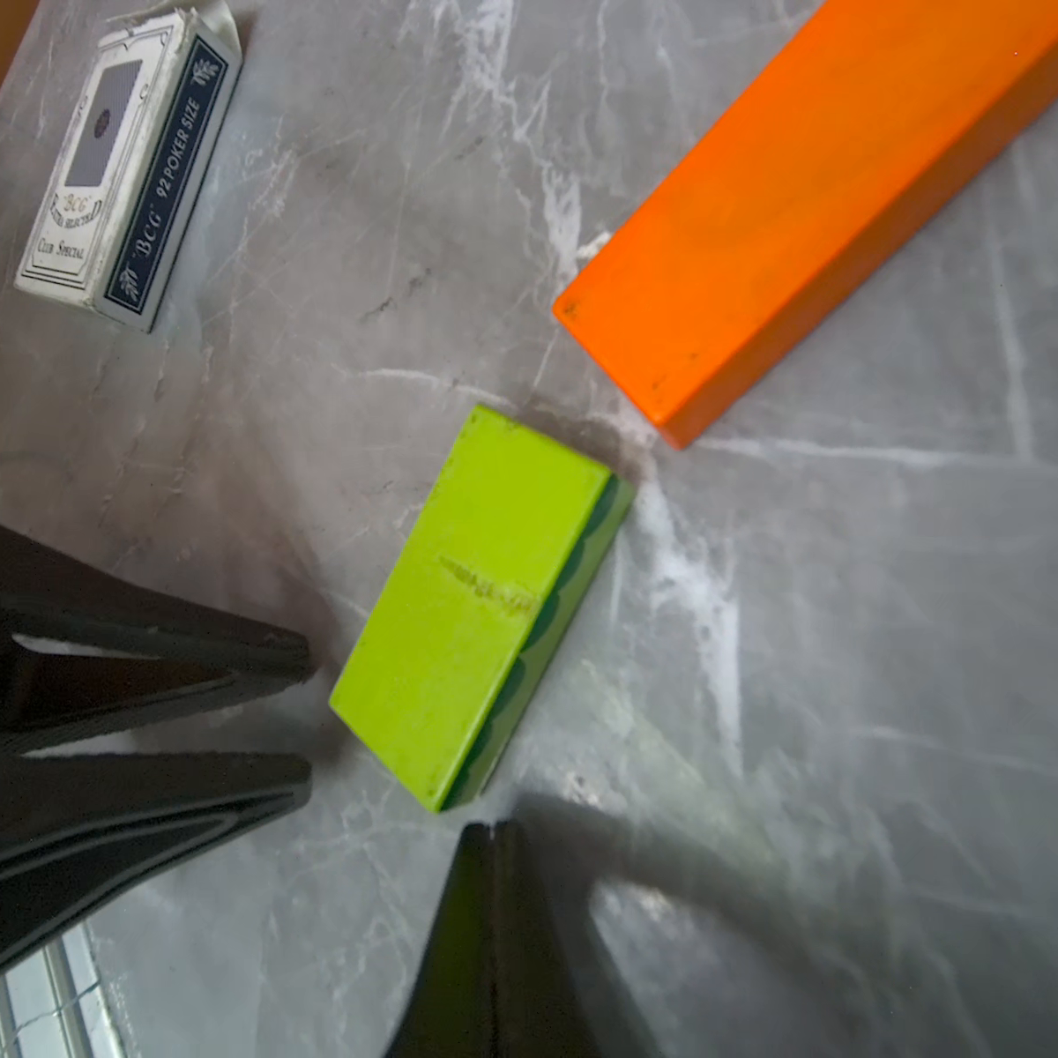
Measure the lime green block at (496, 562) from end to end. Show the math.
True span ≈ 5.7 cm
Opposite edges: (390, 769), (558, 444)
Span in pixels = √((558 - 390)² + (769 - 444)²) = 366 px
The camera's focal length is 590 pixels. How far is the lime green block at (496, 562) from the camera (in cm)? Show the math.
Depth = focal length · true span / span in pixels = 590 · 5.7 / 366 = 9.2 cm
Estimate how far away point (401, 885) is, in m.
0.109
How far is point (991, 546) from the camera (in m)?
0.075
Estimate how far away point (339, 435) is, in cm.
13.9
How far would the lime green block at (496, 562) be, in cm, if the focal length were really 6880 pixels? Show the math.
Depth = focal length · true span / span in pixels = 6880 · 5.7 / 366 = 107.1 cm
